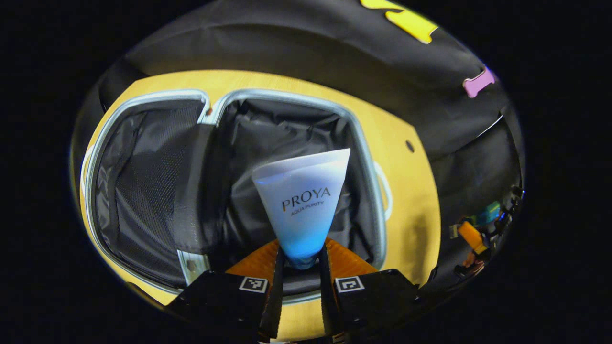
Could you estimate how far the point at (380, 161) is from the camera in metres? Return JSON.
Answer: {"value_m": 0.330}
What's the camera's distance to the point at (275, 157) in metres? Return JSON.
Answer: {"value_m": 0.209}
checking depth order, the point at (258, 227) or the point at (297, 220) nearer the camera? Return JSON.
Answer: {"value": "point at (297, 220)"}
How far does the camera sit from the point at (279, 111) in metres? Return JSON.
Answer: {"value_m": 0.208}
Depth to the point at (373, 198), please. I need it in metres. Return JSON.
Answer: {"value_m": 0.176}
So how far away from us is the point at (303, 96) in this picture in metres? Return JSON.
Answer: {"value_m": 0.195}
